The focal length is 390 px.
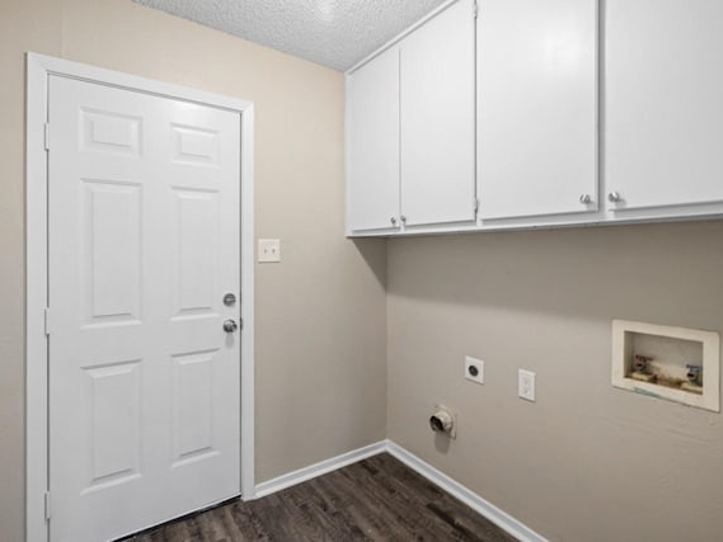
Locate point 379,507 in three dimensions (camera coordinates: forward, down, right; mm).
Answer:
(1920, 1174, 85)

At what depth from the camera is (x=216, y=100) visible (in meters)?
1.81

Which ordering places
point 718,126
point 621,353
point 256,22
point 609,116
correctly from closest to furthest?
point 718,126
point 609,116
point 621,353
point 256,22

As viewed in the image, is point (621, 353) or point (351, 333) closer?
point (621, 353)

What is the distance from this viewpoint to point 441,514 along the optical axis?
6.15 feet

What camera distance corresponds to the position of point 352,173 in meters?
2.23

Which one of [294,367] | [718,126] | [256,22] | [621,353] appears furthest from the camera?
[294,367]

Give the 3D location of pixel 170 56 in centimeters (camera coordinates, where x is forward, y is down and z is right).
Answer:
(171, -97, -86)

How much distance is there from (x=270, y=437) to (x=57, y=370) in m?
1.03

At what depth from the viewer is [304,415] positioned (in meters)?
2.16

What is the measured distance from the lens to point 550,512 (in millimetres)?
1651

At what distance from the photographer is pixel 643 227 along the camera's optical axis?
138cm

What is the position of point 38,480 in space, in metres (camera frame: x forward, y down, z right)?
(1.44, 0.82, -1.26)

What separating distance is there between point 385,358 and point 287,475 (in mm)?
889

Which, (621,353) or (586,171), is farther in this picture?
(621,353)

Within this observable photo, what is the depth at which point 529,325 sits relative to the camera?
1.74 meters

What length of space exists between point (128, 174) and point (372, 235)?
3.93 feet

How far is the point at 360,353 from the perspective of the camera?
238 centimetres

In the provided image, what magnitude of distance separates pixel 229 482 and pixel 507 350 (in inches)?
59.6

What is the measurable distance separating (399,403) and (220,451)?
1.08 m

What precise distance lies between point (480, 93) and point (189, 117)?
128cm

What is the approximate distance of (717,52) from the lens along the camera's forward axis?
99 cm

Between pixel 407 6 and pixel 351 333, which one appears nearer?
pixel 407 6
